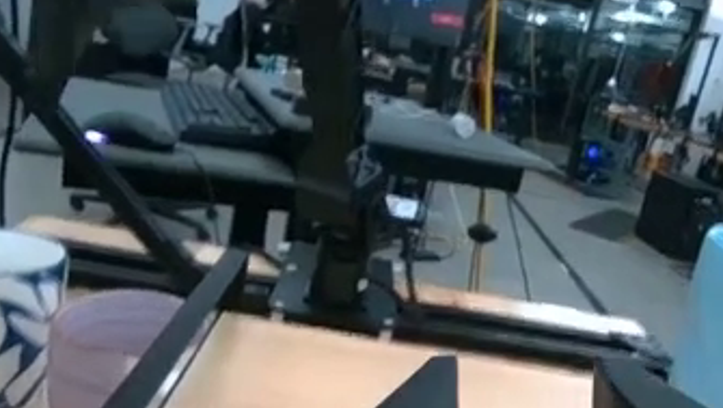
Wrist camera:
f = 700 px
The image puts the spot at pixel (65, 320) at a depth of 0.42 m.
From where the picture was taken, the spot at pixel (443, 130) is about 1.25 m away.
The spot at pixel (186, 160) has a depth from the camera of 1.02 m.
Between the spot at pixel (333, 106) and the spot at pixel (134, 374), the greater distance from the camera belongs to the spot at pixel (333, 106).
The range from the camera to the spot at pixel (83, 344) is 0.41 m.
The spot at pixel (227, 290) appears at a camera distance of 0.31 m.
